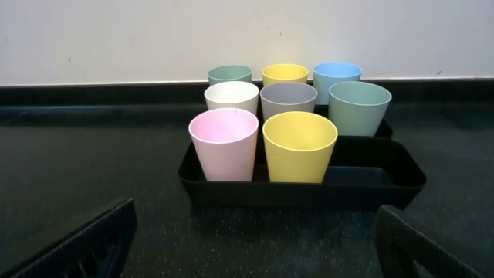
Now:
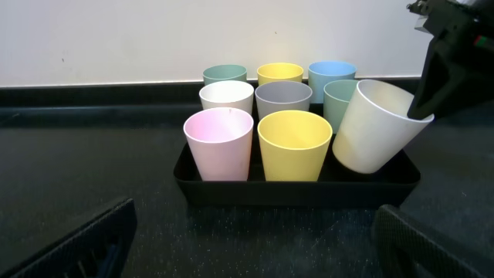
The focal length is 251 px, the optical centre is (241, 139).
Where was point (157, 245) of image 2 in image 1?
[162, 245]
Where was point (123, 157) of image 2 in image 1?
[127, 156]
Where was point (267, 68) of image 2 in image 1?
[272, 69]
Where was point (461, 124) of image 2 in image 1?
[468, 127]
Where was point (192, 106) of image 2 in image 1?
[197, 107]
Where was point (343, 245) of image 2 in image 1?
[348, 248]
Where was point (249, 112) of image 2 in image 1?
[254, 113]
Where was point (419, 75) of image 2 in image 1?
[425, 77]
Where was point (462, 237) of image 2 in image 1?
[468, 241]
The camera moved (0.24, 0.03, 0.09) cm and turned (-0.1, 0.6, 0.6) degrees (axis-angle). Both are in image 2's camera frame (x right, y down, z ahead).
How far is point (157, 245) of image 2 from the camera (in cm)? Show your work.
Match in image 1: (162, 245)
Lens distortion: small
With the camera's turn undone = (162, 245) rotated by (0.1, -0.6, -0.6) degrees = (160, 246)
Disparity in x = 160 − 157 = 3 px, too small to triangulate
Depth by eye ≈ 25.3 cm
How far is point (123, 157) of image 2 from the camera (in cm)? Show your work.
Match in image 1: (127, 156)
Lens distortion: small
With the camera's turn undone = (127, 156) rotated by (0.1, -0.6, -0.6) degrees = (124, 157)
Disparity in x = 124 − 123 = 1 px, too small to triangulate
Depth by eye ≈ 38.9 cm
